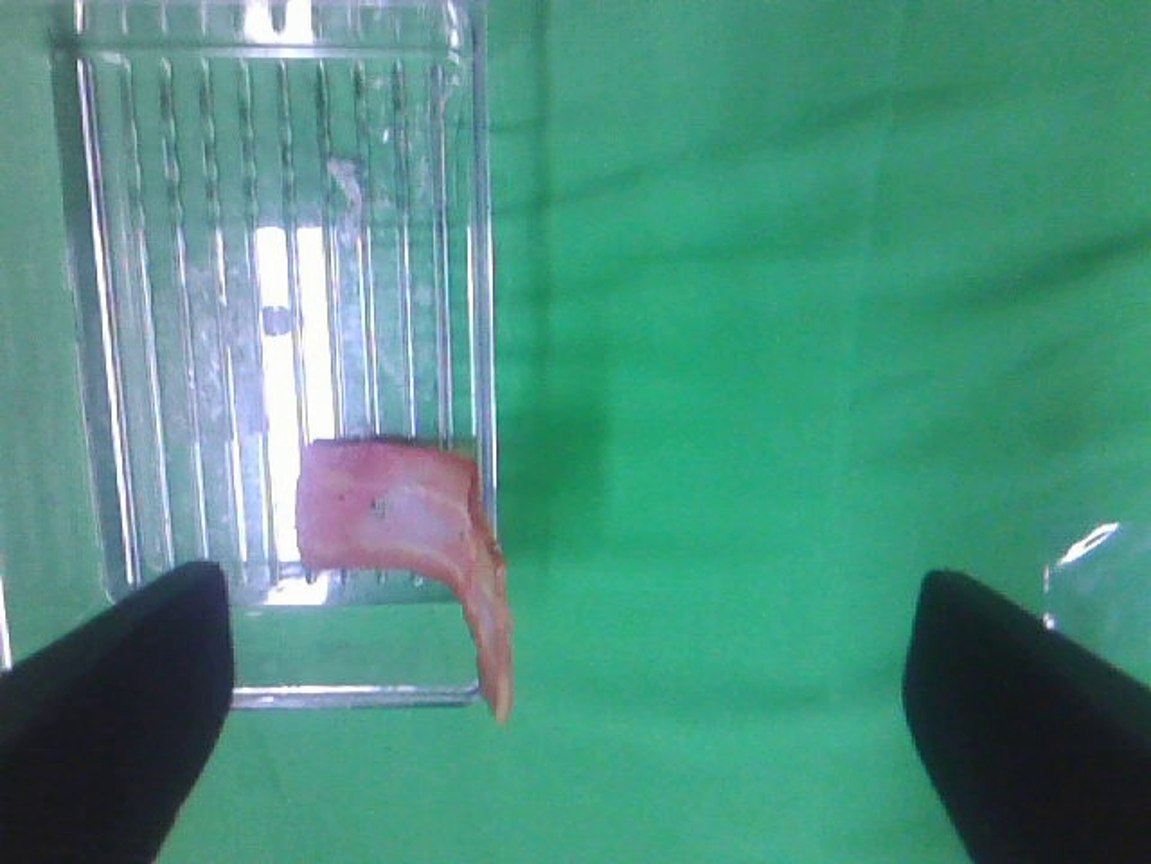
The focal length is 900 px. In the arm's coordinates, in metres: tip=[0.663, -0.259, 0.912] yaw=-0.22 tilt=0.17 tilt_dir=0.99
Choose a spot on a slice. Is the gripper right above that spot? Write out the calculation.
Slice: pixel (382, 504)
Going straight down, the gripper lands at: (532, 396)
Offset right in the picture ~ -0.046 m
Offset up in the picture ~ -0.033 m
Picture right, in the arm's axes = (cos(yaw), sin(yaw)) = (cos(-0.22), sin(-0.22)) = (0.976, -0.218)
Picture up, in the arm's axes = (-sin(yaw), cos(yaw)) = (0.218, 0.976)
Move = offset right * picture right + offset up * picture up = -0.046 * (0.976, -0.218) + (-0.033) * (0.218, 0.976) = (-0.052, -0.022) m
New position = tip + move = (0.663, -0.259) + (-0.052, -0.022) = (0.611, -0.281) m
Length of the move = sqrt((-0.052)**2 + (-0.022)**2) = 0.056 m
Lined up (within 0.02 m)? 0.056 >= 0.02, so no
